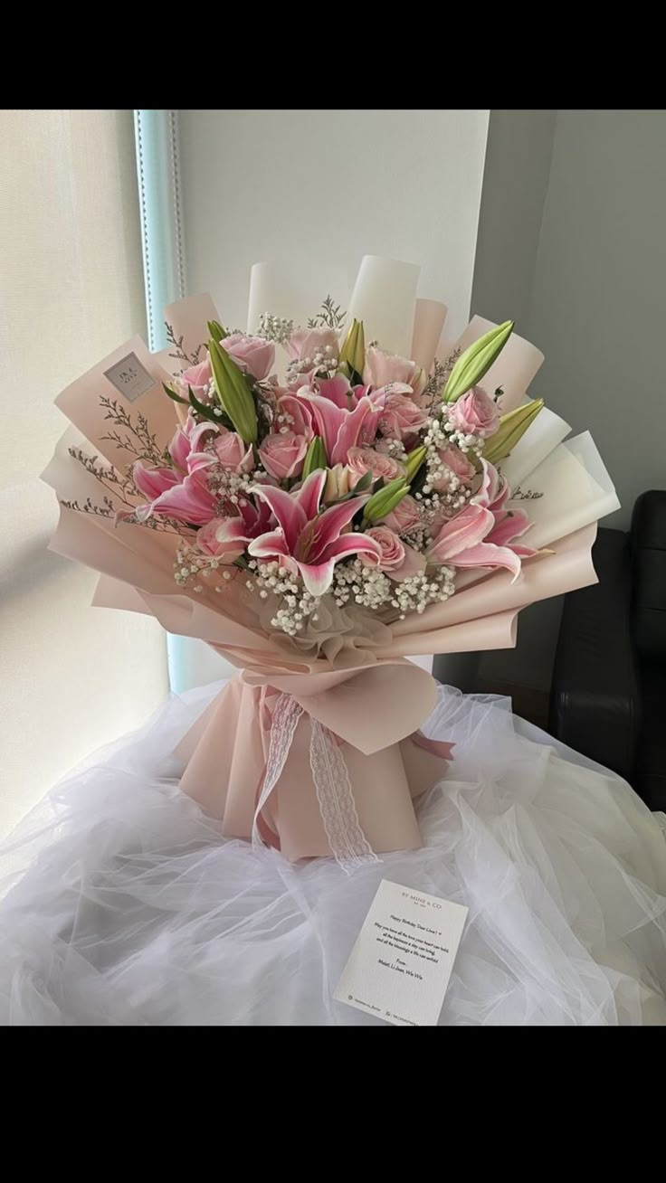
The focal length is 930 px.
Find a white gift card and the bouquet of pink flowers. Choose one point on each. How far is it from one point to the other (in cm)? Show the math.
White gift card: at (403, 956), depth ≈ 95.7 cm
Bouquet of pink flowers: at (324, 537), depth ≈ 92.4 cm
Difference across the image ≈ 43.9 cm
Depth difference = 95.7 - 92.4 = 3.3 cm
Straight-line distance = √(difference across the image² + depth difference²) = √(43.9² + 3.3²) = 44.0 cm
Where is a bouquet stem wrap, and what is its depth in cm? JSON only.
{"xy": [318, 760], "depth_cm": 103.3}
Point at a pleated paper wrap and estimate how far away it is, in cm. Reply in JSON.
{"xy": [290, 700], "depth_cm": 104.2}
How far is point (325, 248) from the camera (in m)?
1.296
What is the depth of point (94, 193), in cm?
125.6
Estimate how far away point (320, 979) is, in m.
0.948
